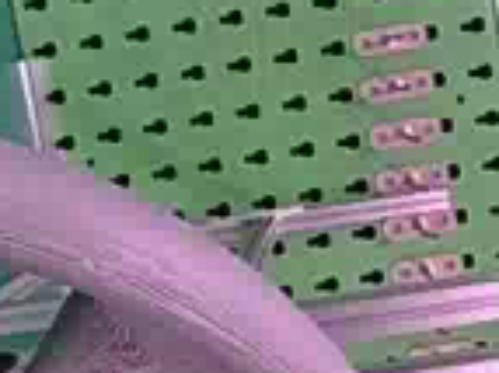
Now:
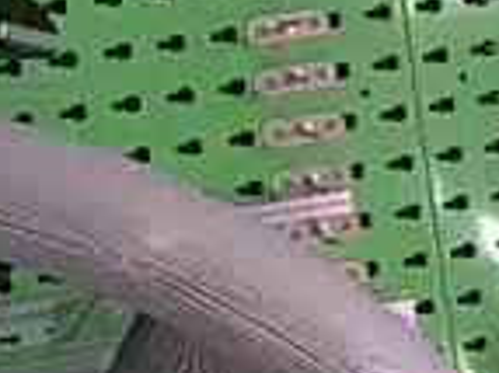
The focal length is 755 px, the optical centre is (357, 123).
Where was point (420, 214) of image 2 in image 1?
out of view
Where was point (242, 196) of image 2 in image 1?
[349, 194]
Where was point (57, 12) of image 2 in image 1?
[185, 30]
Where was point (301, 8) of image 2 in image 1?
[402, 23]
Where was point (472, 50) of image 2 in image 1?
out of view
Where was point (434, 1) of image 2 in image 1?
out of view
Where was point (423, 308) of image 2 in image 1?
out of view
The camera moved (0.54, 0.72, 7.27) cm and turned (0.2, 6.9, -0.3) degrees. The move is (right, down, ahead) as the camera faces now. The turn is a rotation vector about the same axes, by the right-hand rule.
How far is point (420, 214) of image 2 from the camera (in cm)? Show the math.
Match in image 1: out of view, so can't triangulate
Estimated depth ≈ 76.1 cm
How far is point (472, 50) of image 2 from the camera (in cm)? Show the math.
Match in image 1: out of view, so can't triangulate
Estimated depth ≈ 76.2 cm
